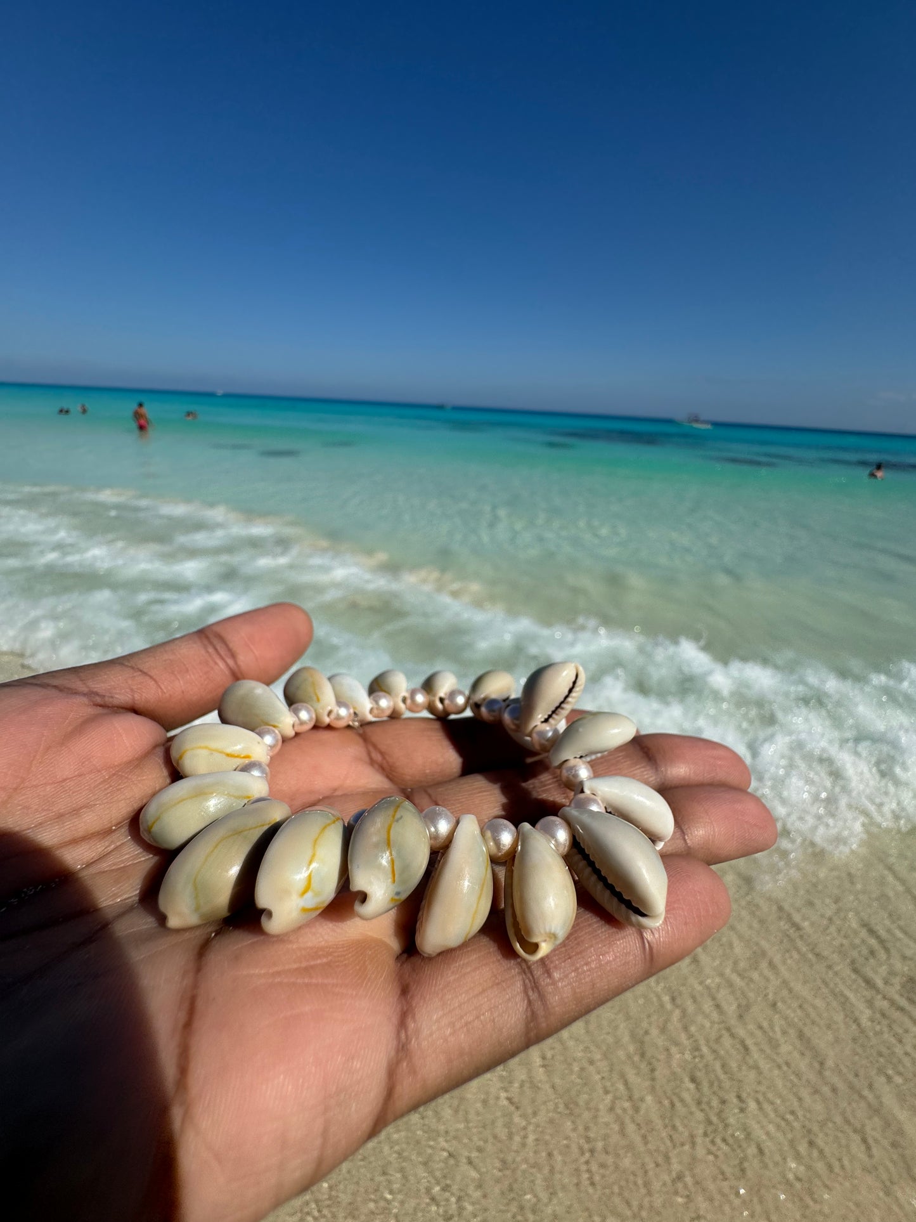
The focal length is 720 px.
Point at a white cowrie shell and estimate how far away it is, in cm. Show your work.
Position in the image: (456, 892)
Edges: (436, 954), (475, 818)
Span in pixels = sqrt((475 - 436)^2 + (954 - 818)^2) = 141 px
True span: about 2.0 cm
Depth = focal length * true span / span in pixels = 720 * 2.0 / 141 = 10.2 cm
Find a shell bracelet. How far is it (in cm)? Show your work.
Position in the image: (397, 831)
Edges: (141, 813), (672, 827)
Span in pixels = sqrt((672 - 141)^2 + (827 - 813)^2) = 531 px
True span: about 8.0 cm
Depth = focal length * true span / span in pixels = 720 * 8.0 / 531 = 10.8 cm
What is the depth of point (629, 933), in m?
0.104
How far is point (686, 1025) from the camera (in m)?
0.119
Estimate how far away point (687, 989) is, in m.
0.125
